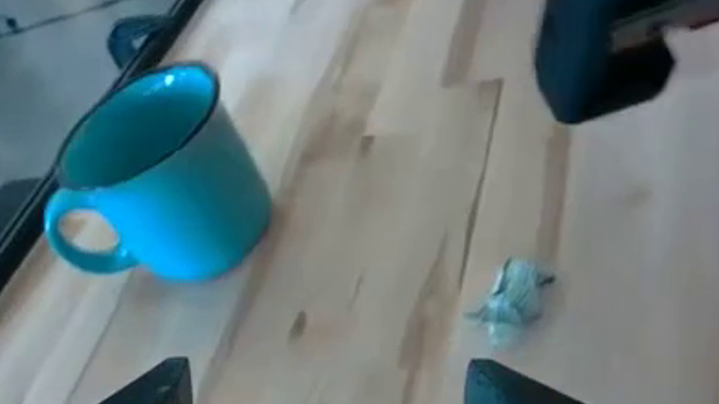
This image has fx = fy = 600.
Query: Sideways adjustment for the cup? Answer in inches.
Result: Something like 2.9 in left.
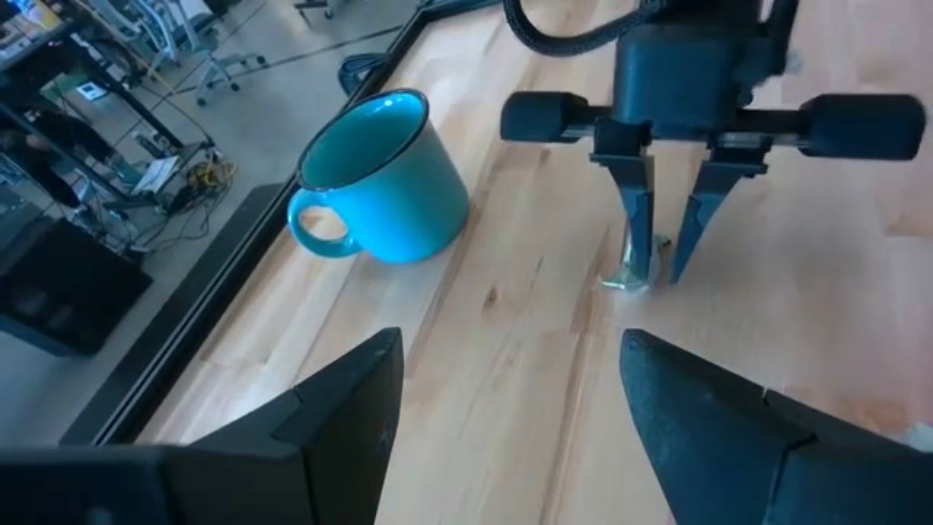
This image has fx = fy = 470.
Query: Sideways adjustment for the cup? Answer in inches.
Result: Something like 2.9 in left.
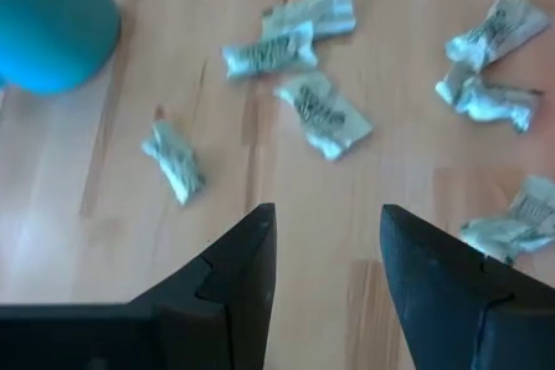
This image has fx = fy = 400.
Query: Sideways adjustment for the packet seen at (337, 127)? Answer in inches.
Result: Something like 0.6 in right.
